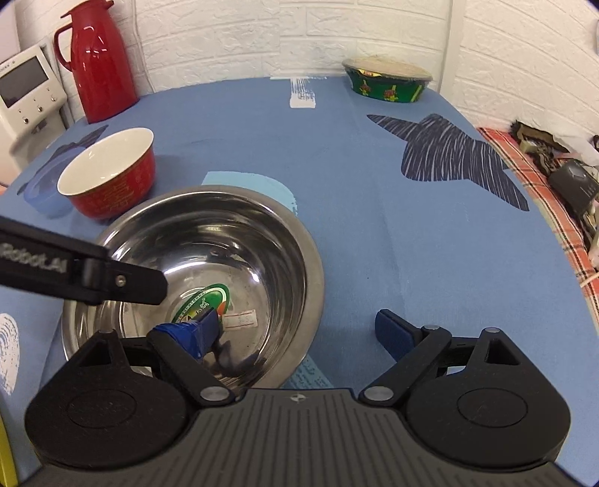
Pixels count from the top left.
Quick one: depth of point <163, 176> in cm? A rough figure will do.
27
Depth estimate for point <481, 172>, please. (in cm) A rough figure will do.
27
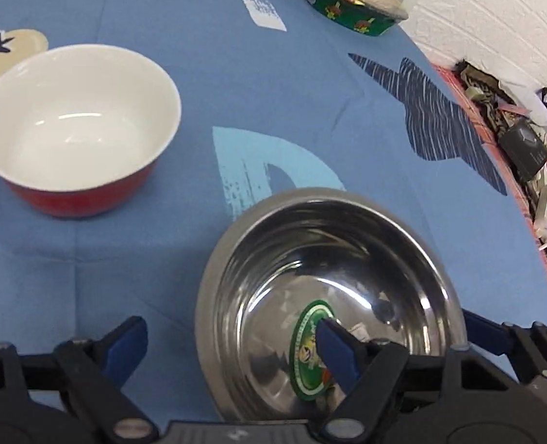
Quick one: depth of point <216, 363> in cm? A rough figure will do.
12
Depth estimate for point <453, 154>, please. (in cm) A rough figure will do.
36
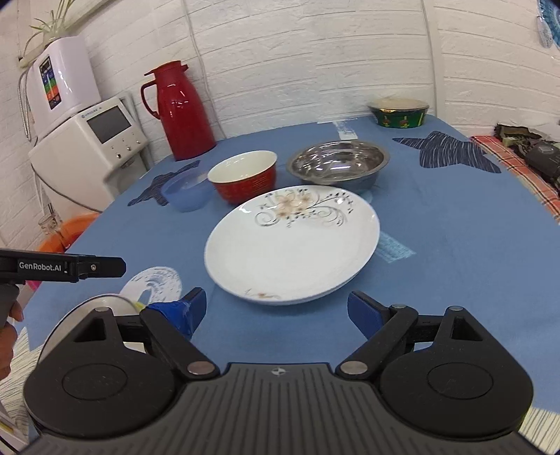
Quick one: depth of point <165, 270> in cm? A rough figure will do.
31
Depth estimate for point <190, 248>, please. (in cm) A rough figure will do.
33
